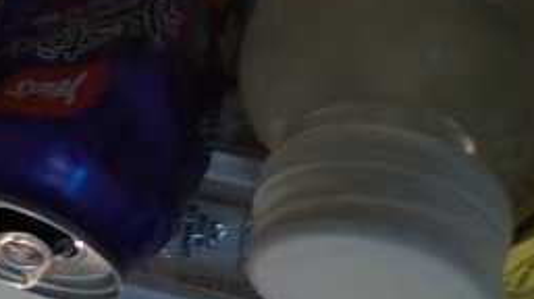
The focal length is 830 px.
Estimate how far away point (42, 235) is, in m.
0.182
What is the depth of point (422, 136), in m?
0.118
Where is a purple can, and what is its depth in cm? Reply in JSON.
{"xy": [75, 86], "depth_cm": 18.2}
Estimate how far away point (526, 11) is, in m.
0.132
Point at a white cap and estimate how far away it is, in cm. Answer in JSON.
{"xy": [379, 260], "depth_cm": 11.4}
